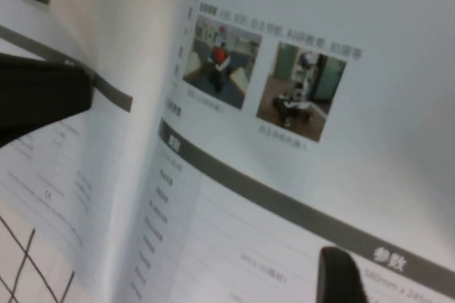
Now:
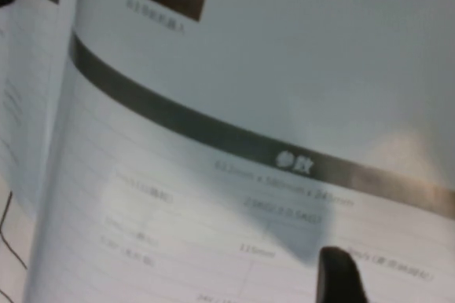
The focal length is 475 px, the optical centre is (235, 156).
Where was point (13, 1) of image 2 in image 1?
[89, 108]
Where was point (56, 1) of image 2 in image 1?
[128, 110]
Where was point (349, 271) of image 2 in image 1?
on the gripper
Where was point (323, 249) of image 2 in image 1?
on the gripper
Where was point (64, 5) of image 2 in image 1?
[134, 112]
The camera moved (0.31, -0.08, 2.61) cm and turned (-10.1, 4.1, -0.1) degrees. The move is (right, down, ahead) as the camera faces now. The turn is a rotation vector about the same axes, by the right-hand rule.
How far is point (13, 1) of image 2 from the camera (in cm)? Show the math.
In image 1: (89, 108)
Lens distortion: small
Corrected for the turn = (89, 108) rotated by (10.1, -4.1, 0.1) degrees = (45, 18)
Shift in x = 45 - 13 = 32 px
Pixels from centre = 45 - 235 = -190 px
Depth = (focal length * move right - pixels from centre * move ahead) / shift = (475 * 0.31 - (-190) * 2.61) / 32 = (147.25 - (-495.9)) / 32 = 643.15 / 32 = 20.1 cm
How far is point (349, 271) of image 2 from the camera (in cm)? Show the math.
In image 1: it moves with the camera, so can't triangulate
Estimated depth ~ 10.2 cm
